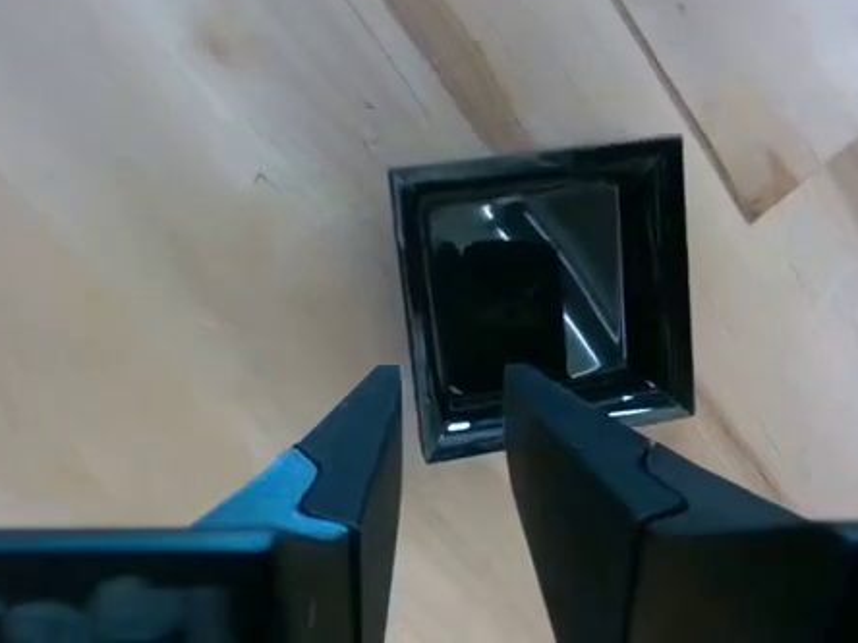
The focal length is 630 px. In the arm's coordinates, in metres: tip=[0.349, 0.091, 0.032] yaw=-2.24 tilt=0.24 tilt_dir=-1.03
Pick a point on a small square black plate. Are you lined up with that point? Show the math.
Small square black plate: at (540, 234)
Going straight down, the gripper lands at: (441, 355)
Offset right in the picture ~ 0.024 m
Offset up in the picture ~ 0.026 m
Picture right, in the arm's axes = (cos(yaw), sin(yaw)) = (cos(-2.24), sin(-2.24)) = (-0.620, -0.784)
Picture up, in the arm's axes = (-sin(yaw), cos(yaw)) = (0.784, -0.620)
Move = offset right * picture right + offset up * picture up = 0.024 * (-0.620, -0.784) + 0.026 * (0.784, -0.620) = (0.006, -0.035) m
Target = tip + move = (0.349, 0.091) + (0.006, -0.035) = (0.355, 0.056) m
Distance to move = sqrt(0.006**2 + (-0.035)**2) = 0.036 m
Lined up (within 0.02 m)? 0.036 >= 0.02, so no
